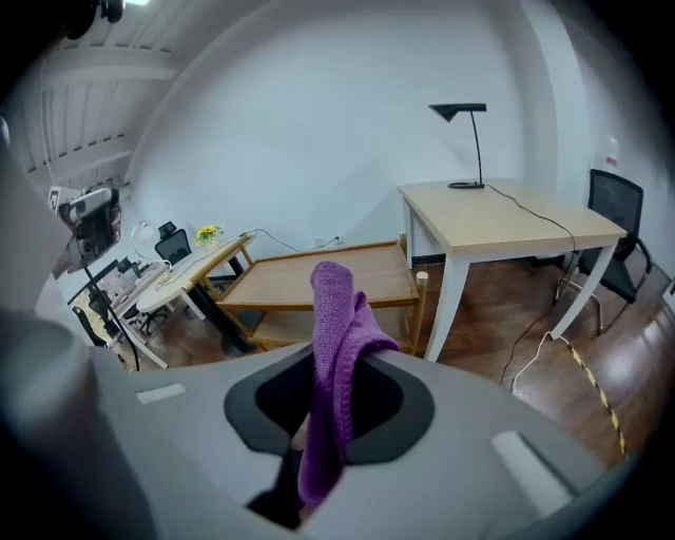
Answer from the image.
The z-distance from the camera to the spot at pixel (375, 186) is 109 centimeters.
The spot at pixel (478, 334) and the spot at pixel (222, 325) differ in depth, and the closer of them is the spot at pixel (478, 334).
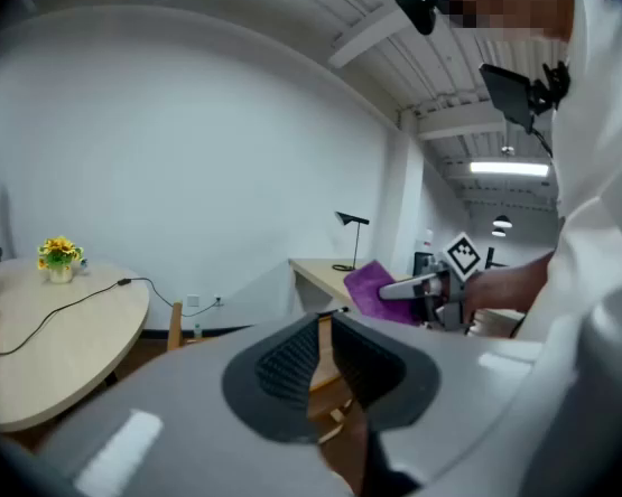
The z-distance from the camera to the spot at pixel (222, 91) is 82 centimeters.
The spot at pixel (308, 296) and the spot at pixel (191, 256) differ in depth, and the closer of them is the spot at pixel (191, 256).
